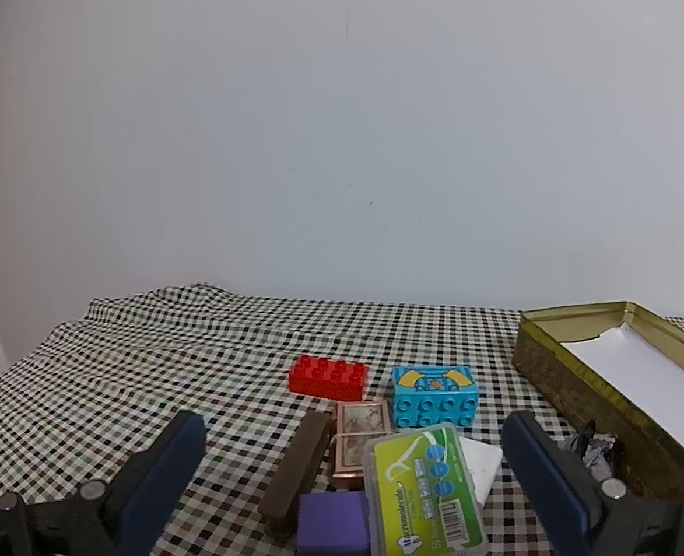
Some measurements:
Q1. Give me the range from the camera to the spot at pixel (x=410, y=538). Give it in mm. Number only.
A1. 129

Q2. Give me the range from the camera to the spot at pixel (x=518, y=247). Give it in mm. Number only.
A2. 448

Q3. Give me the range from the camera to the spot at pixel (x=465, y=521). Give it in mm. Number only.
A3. 129

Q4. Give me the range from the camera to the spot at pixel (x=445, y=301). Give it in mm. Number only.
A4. 483

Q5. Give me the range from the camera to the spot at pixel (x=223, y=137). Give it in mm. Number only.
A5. 443

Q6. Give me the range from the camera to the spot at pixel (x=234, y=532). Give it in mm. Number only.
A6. 155

